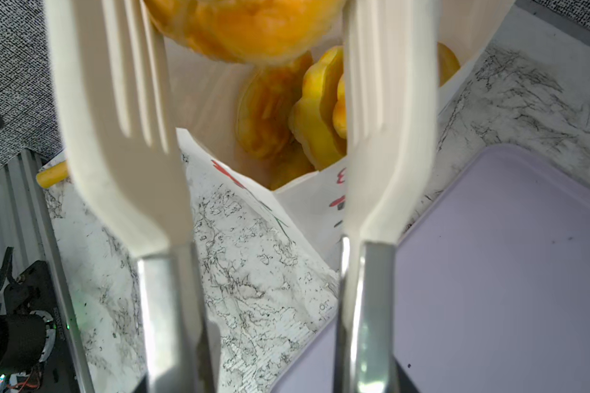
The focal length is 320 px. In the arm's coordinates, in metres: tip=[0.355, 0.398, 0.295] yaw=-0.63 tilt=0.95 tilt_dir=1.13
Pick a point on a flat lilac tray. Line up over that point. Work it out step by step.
Flat lilac tray: at (551, 299)
Where the gripper would land: (346, 331)
Gap right in the picture: about 0.190 m
Gap up in the picture: about 0.028 m
Picture right, in the arm's axes = (cos(yaw), sin(yaw)) = (cos(-0.63), sin(-0.63)) = (0.808, -0.589)
Picture up, in the arm's axes = (-sin(yaw), cos(yaw)) = (0.589, 0.808)
Move = gap right * picture right + gap up * picture up = 0.190 * (0.808, -0.589) + 0.028 * (0.589, 0.808) = (0.170, -0.089) m
New position = tip + move = (0.355, 0.398) + (0.170, -0.089) = (0.525, 0.309) m
Distance to move = sqrt(0.170^2 + (-0.089)^2) = 0.192 m
Already lined up (within 0.02 m)? 0.192 >= 0.02, so no
